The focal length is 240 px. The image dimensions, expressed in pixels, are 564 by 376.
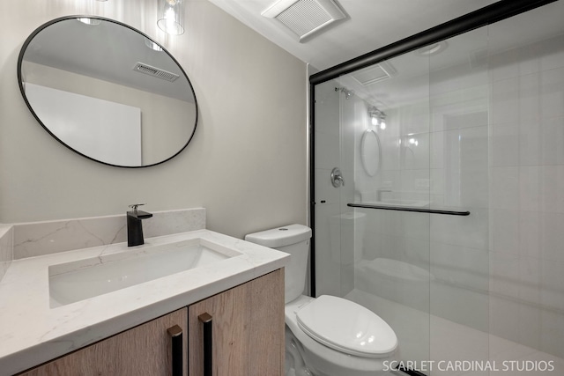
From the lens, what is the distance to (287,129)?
1.73m

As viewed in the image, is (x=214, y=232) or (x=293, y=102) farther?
(x=293, y=102)

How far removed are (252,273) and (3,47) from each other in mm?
1062

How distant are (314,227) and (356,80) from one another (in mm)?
1205

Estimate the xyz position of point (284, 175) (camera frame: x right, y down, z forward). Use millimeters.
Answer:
(16, -87, 1695)

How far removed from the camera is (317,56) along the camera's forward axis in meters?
1.79

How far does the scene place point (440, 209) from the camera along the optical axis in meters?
1.71

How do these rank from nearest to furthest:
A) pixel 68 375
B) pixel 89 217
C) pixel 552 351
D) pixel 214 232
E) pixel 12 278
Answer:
pixel 68 375, pixel 12 278, pixel 89 217, pixel 214 232, pixel 552 351

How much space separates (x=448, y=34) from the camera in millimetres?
1388

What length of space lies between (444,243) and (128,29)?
88.9 inches

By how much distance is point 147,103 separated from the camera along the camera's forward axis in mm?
1052

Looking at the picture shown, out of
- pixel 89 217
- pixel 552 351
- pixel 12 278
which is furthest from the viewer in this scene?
pixel 552 351

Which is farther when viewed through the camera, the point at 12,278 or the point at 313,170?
the point at 313,170

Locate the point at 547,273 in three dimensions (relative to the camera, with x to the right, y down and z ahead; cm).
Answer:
(163, 52, 148)

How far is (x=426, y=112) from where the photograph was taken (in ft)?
5.70

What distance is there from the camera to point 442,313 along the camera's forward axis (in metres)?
1.73

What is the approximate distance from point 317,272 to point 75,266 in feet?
5.10

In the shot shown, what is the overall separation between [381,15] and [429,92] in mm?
677

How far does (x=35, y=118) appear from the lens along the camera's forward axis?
810 millimetres

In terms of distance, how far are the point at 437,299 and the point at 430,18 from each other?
1.85m

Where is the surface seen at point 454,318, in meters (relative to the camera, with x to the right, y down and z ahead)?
(1.22, 0.92, 1.71)

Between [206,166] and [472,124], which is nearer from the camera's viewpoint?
[206,166]

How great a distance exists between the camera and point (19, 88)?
2.58ft
